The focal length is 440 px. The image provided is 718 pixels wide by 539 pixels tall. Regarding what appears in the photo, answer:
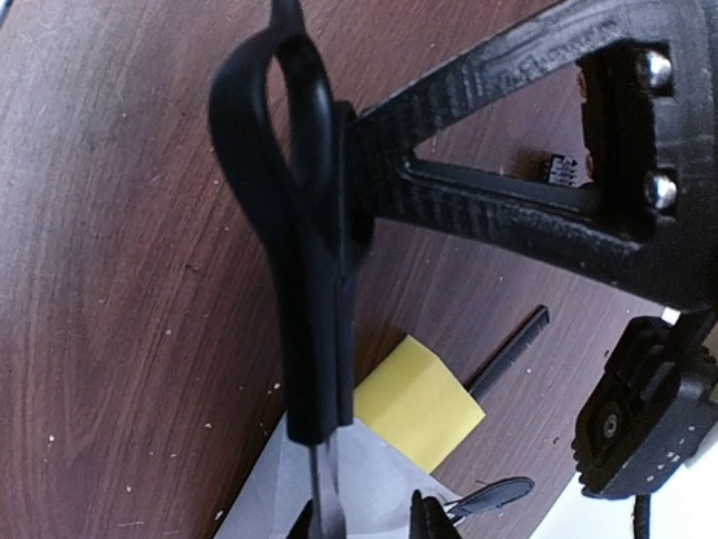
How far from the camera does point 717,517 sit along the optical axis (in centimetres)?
37.8

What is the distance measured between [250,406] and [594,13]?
0.753 ft

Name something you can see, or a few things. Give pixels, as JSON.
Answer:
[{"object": "scissors", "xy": [293, 246]}]

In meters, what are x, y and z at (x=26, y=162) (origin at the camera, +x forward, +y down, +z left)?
(0.138, -0.044, 0.133)

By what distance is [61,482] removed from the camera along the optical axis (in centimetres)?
18.3

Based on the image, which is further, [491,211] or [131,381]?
[131,381]

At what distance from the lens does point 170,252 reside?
182 mm

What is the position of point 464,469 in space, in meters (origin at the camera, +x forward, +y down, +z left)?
(0.364, 0.181, -0.096)

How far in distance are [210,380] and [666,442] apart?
0.652 feet

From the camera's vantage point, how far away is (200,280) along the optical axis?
193 mm

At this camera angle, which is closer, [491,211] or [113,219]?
[491,211]

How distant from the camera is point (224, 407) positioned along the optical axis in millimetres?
220

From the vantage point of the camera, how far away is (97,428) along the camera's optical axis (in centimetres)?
18.7

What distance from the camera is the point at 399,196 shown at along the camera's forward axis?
8.4cm

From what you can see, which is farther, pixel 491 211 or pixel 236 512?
pixel 236 512

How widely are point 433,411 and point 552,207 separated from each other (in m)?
0.204

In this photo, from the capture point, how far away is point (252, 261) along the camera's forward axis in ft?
0.665

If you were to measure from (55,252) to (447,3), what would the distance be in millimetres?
228
